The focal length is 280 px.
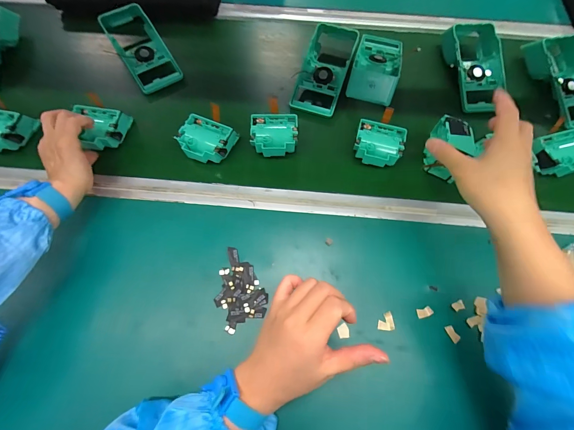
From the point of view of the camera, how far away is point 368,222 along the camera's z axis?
42.2 centimetres

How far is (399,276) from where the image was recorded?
39.3 cm

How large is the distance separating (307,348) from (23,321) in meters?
0.38

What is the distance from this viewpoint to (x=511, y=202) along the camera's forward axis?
27.3 centimetres

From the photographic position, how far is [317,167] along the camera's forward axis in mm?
478

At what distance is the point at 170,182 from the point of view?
43.4cm

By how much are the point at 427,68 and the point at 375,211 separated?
0.35 metres

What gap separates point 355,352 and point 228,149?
1.147ft

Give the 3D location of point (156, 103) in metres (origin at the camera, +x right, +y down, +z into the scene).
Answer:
(-0.243, -0.207, 0.527)

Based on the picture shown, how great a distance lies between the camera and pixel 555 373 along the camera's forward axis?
0.781 ft

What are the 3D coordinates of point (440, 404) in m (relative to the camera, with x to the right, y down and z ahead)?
(0.185, 0.229, 0.342)

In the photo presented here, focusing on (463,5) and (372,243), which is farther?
(463,5)

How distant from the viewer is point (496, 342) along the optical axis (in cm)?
28.2

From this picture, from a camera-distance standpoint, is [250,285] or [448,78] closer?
[250,285]

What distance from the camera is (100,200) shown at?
1.418ft

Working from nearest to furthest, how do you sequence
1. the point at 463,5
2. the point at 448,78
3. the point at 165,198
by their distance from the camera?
1. the point at 165,198
2. the point at 448,78
3. the point at 463,5

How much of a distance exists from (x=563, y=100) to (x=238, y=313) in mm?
655

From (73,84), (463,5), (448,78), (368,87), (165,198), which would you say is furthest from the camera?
(463,5)

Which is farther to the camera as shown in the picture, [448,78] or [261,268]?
[448,78]

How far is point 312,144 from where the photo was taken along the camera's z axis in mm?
483

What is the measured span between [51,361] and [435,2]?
1208 millimetres

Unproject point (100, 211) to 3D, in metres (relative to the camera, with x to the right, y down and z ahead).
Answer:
(-0.287, -0.005, 0.435)

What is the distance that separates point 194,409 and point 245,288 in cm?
14.2
